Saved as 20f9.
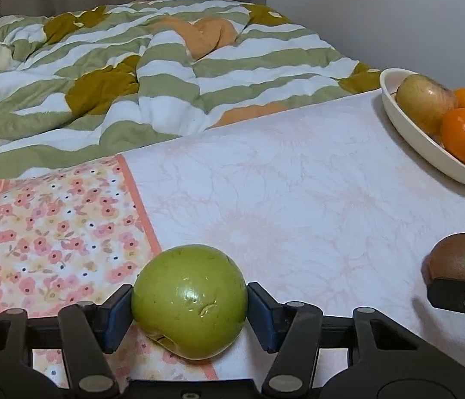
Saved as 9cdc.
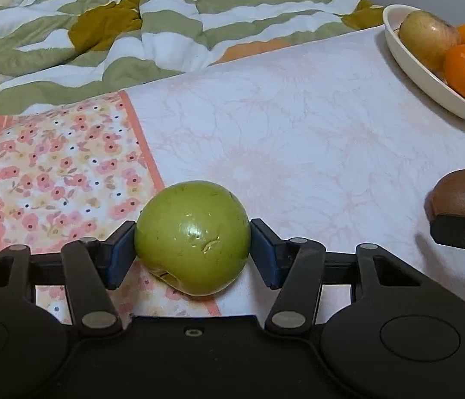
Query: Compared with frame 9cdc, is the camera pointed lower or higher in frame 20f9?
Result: higher
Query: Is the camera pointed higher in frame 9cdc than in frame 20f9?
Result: no
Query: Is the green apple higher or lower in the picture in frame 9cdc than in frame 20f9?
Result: higher
